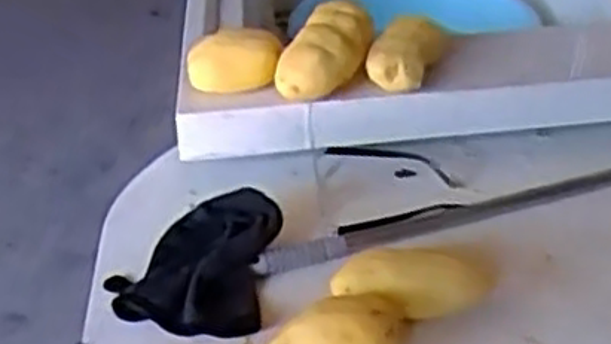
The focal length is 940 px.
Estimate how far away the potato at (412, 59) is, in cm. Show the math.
Endpoints: (430, 19), (379, 88)
Real size ≈ 8.2 cm
Size in pixels = √((430 − 379)² + (88 − 19)²) = 86 px
Distance from the camera = focal length × real size / size in pixels = 940 × 8.2 / 86 = 89.6 cm
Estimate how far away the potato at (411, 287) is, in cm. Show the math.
Endpoints: (329, 283), (492, 283)
Real size ≈ 13.0 cm
Size in pixels = 492 − 329 = 163 px
Distance from the camera = focal length × real size / size in pixels = 940 × 13.0 / 163 = 75.0 cm
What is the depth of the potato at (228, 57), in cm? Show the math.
Endpoints: (186, 59), (279, 59)
Real size ≈ 8.8 cm
Size in pixels = 279 − 186 = 93 px
Distance from the camera = focal length × real size / size in pixels = 940 × 8.8 / 93 = 88.9 cm
